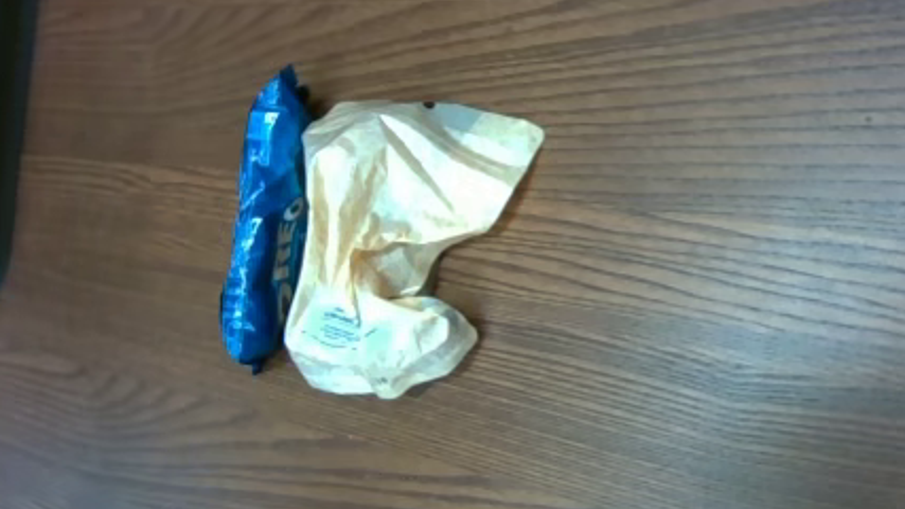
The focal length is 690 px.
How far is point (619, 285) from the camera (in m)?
0.376
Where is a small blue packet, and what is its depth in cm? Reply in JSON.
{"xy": [272, 204], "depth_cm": 41.8}
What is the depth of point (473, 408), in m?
0.405
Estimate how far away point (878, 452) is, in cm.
32.3
